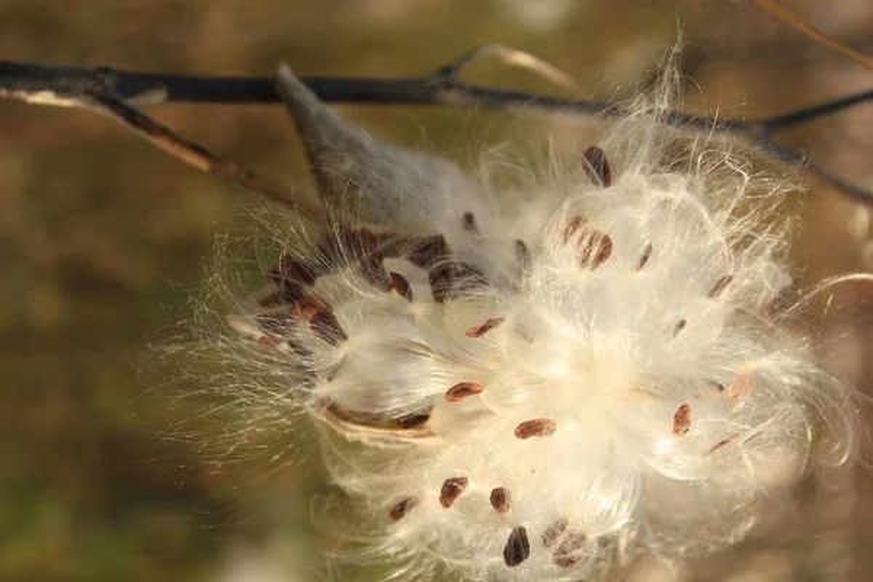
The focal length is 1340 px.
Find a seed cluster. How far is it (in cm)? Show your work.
Location: (543, 355)
Edges: (264, 294), (848, 425)
Apparent size = √((848 − 264)² + (425 − 294)²) = 599 px
Real size ≈ 9.1 cm
Distance = focal length × real size ÷ apparent size = 1340 × 9.1 ÷ 599 = 20.4 cm
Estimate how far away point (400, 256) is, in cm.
20.6
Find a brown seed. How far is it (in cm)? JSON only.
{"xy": [454, 278], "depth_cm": 20.1}
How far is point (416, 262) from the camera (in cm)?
20.6
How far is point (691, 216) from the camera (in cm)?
20.8
